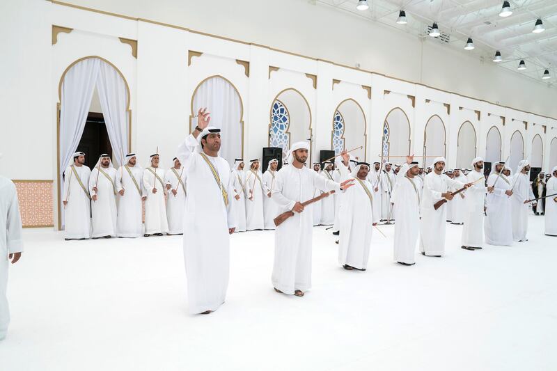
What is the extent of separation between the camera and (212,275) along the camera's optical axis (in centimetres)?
308

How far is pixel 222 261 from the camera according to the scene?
3.12m

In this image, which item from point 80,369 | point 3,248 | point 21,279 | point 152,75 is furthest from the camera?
point 152,75

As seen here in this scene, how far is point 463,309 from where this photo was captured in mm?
3264

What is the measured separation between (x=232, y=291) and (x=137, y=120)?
4.92m

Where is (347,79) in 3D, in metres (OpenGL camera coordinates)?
(1.87, 2.91, -10.39)

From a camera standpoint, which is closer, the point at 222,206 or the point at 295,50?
the point at 222,206

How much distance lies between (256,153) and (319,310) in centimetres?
598

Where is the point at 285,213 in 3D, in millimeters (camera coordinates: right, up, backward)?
(68, -258, -3521)

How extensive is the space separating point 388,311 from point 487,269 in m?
2.33

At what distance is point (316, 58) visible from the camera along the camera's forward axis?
9.84m

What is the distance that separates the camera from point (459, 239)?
23.2 ft

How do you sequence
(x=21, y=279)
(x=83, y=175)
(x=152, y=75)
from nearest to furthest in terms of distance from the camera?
(x=21, y=279) → (x=83, y=175) → (x=152, y=75)

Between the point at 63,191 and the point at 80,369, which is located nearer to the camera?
the point at 80,369

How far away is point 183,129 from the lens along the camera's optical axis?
25.7 ft

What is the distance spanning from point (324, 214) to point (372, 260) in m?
3.72

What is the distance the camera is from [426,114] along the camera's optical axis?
12.4 metres

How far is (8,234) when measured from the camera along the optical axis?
8.58 ft

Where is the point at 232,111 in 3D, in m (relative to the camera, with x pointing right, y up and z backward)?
(-1.04, 1.67, -8.54)

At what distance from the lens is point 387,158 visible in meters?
11.9

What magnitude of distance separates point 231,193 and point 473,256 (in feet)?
13.3

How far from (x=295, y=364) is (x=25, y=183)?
20.1 ft
